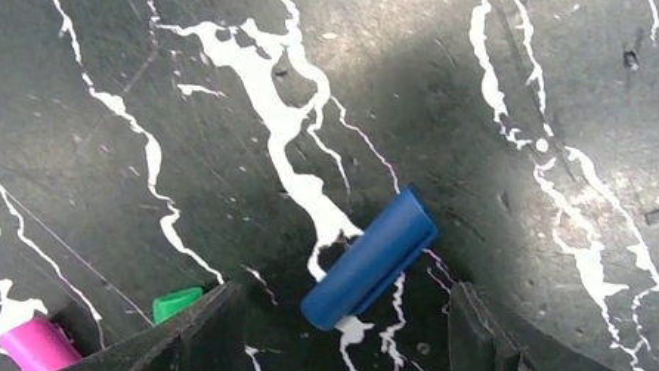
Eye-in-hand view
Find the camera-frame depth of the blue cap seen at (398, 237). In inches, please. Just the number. 5.5
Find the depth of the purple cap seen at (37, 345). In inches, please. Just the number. 6.0
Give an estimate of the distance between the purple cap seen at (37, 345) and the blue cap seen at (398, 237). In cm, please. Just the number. 10.0
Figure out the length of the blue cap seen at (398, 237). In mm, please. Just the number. 41
